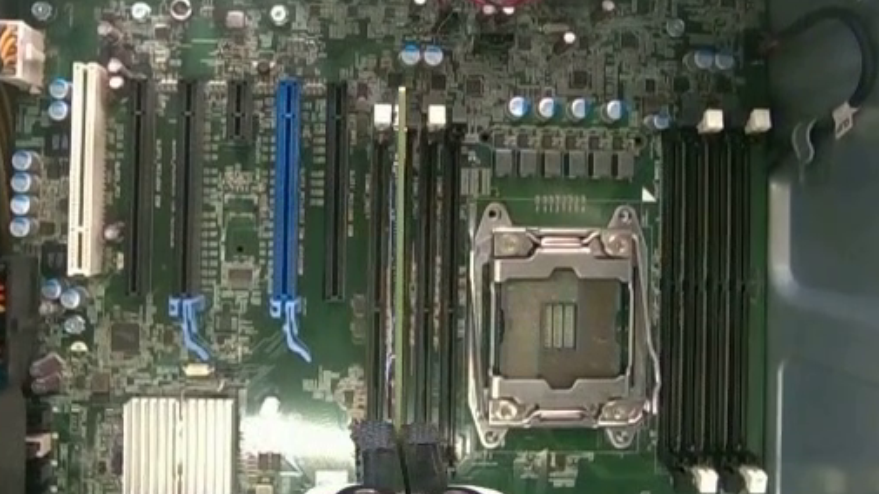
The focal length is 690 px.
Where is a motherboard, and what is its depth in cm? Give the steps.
Location: (312, 211)
Edges: (42, 262), (763, 262)
Size in pixels = 763 - 42 = 721 px
Real size ≈ 30.6 cm
Distance from the camera = focal length · real size / size in pixels = 690 · 30.6 / 721 = 29.3 cm
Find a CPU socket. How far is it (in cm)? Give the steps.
Location: (559, 338)
Edges: (563, 228), (563, 427)
Size in pixels = 427 - 228 = 199 px
Real size ≈ 8.3 cm
Distance from the camera = focal length · real size / size in pixels = 690 · 8.3 / 199 = 28.8 cm
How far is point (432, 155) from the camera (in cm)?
29.0
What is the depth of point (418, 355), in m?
0.289
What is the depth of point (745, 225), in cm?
29.1
